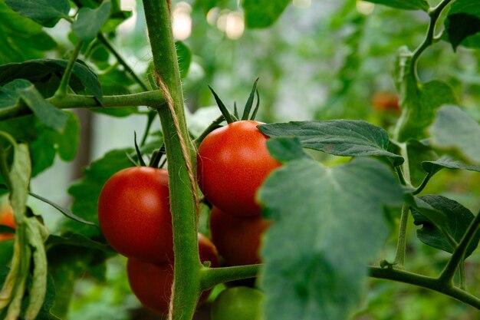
Q: Tell me how long the green leaf at pixel <336, 136> is, end to end.
A: 9.1 cm
Q: Not the length, the width: how wide is the ripe red tomato at pixel <137, 213>?
A: 6.3 cm
